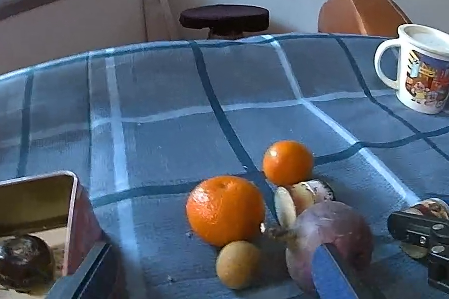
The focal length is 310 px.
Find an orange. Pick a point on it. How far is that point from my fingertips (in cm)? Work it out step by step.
Where the fingertips would meet: pixel (212, 244), depth ≈ 13.1 cm
Orange: pixel (225, 206), depth ≈ 17.7 cm
Ahead = object depth − fingertip depth = 17.7 − 13.1 = 4.6 cm
Right of the fingertips ≈ 0.7 cm
Down from the fingertips ≈ -1.0 cm
Distance = √(ahead² + right² + down²) = √(4.6² + 0.7² + (-1.0)²) = 4.8 cm
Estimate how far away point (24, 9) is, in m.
1.108
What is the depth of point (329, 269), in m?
0.100
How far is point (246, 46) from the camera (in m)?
0.374
